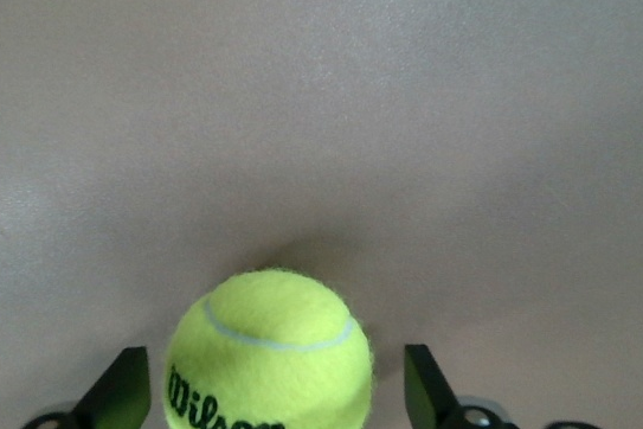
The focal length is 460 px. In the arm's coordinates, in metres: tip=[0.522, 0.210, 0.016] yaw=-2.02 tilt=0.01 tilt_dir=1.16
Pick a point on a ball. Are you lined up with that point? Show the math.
Ball: pixel (271, 371)
Spot straight below the gripper: (276, 356)
Offset right in the image ≈ 0.001 m
Offset up in the image ≈ 0.014 m, after correcting for the viewing angle (in raw pixels, the point is below the landing spot)
Image right, in the arm's axes = (cos(yaw), sin(yaw)) = (cos(-2.02), sin(-2.02)) = (-0.434, -0.901)
Image up, in the arm's axes = (-sin(yaw), cos(yaw)) = (0.901, -0.434)
Move = offset right * image right + offset up * image up = 0.001 * (-0.434, -0.901) + 0.014 * (0.901, -0.434) = (0.012, -0.007) m
New position = tip + move = (0.522, 0.210) + (0.012, -0.007) = (0.534, 0.203) m
Length of the move = sqrt(0.012^2 + (-0.007)^2) = 0.014 m
Lined up (within 0.02 m)? 0.014 < 0.02, so yes
